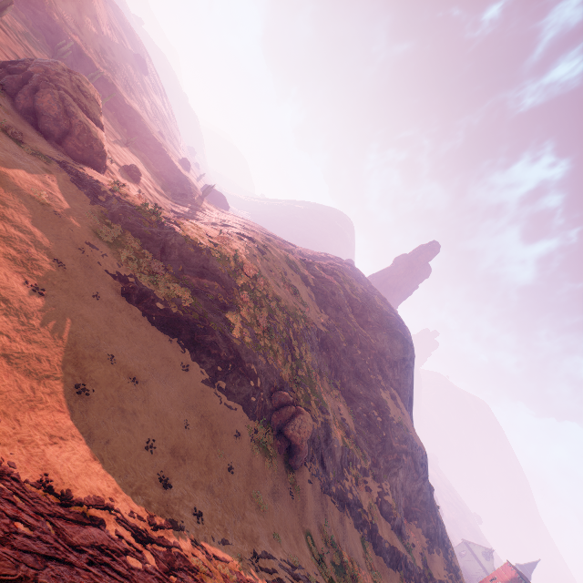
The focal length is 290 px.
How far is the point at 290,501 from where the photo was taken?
19.8 metres

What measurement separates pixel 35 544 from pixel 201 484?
30.5 feet

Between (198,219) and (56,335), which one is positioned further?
(198,219)

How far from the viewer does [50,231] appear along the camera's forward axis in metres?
15.4

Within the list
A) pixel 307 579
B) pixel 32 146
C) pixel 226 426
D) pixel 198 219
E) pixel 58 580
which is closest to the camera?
pixel 58 580

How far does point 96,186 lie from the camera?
21.6m

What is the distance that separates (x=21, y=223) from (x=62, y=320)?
5.70 m

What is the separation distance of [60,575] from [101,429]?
264 inches

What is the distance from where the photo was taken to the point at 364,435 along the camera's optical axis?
3619cm

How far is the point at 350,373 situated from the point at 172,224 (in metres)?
30.7

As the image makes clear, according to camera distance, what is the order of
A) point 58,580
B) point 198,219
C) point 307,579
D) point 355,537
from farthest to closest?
1. point 198,219
2. point 355,537
3. point 307,579
4. point 58,580

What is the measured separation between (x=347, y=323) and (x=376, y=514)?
25515mm

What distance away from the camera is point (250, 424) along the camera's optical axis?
67.7 ft

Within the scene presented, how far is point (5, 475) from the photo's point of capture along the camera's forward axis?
672cm

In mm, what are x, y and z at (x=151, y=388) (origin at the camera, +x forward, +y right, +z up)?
(14859, -7128, -4945)

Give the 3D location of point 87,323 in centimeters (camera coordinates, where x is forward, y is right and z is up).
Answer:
(1377, -962, -153)

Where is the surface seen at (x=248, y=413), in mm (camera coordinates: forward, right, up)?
(20953, -3110, -8741)

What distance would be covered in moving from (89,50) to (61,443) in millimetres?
78919

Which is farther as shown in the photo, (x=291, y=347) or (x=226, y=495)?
(x=291, y=347)

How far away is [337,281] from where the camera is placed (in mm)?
55844

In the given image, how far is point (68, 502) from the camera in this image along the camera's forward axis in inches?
297

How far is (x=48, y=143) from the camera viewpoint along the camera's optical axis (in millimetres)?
22312

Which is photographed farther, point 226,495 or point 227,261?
point 227,261
